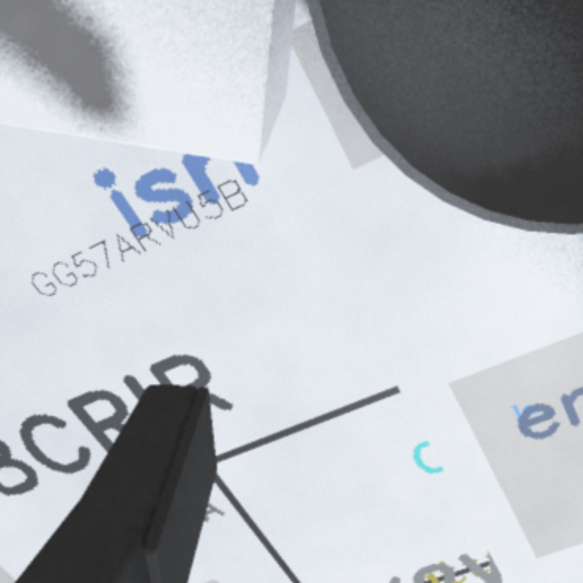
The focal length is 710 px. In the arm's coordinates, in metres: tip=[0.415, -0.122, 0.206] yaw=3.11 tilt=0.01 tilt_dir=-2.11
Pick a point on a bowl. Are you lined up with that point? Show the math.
Bowl: pixel (564, 37)
Where the gripper would land: (387, 152)
Gap right in the image ~ 0.052 m
Gap up in the image ~ 0.039 m
Image right, in the arm's axes = (cos(yaw), sin(yaw)) = (cos(3.11), sin(3.11)) = (-1.000, 0.032)
Image up, in the arm's axes = (-sin(yaw), cos(yaw)) = (-0.032, -1.000)
Move = gap right * image right + gap up * image up = 0.052 * (-1.000, 0.032) + 0.039 * (-0.032, -1.000) = (-0.053, -0.037) m
New position = tip + move = (0.415, -0.122) + (-0.053, -0.037) = (0.362, -0.159) m
Length of the move = sqrt((-0.053)**2 + (-0.037)**2) = 0.065 m
Lined up (within 0.02 m)? 0.065 >= 0.02, so no
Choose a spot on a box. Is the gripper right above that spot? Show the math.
Box: pixel (114, 7)
Where the gripper would land: (387, 152)
Gap right in the image ~ -0.061 m
Gap up in the image ~ 0.051 m
Image right, in the arm's axes = (cos(yaw), sin(yaw)) = (cos(3.11), sin(3.11)) = (-1.000, 0.032)
Image up, in the arm's axes = (-sin(yaw), cos(yaw)) = (-0.032, -1.000)
Move = gap right * image right + gap up * image up = -0.061 * (-1.000, 0.032) + 0.051 * (-0.032, -1.000) = (0.059, -0.053) m
New position = tip + move = (0.415, -0.122) + (0.059, -0.053) = (0.474, -0.175) m
Length of the move = sqrt(0.059**2 + (-0.053)**2) = 0.079 m
Lined up (within 0.02 m)? 0.079 >= 0.02, so no
